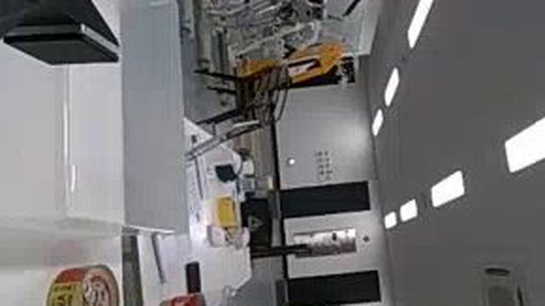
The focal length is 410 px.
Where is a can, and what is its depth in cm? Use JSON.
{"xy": [81, 293], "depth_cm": 37.9}
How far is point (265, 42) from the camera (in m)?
5.148
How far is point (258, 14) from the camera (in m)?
4.192
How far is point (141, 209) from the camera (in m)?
0.538
